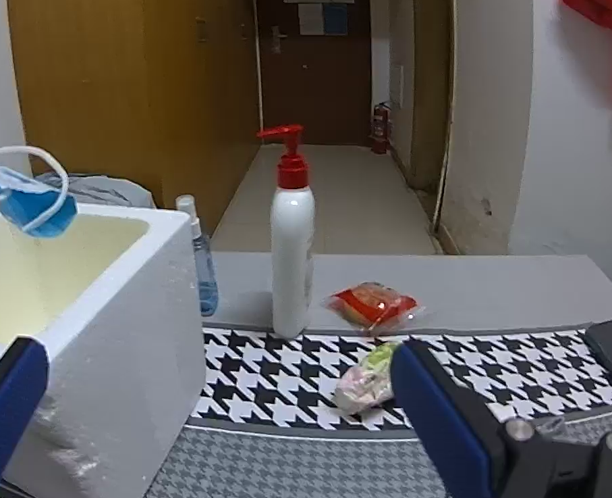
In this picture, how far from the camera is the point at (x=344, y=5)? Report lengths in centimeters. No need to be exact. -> 326
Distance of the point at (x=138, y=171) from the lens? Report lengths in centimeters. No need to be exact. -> 142
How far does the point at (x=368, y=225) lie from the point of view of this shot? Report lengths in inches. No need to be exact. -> 94
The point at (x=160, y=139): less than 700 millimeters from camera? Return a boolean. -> False
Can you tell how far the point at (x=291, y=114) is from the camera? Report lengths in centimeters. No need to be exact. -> 378
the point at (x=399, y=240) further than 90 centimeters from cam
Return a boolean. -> True
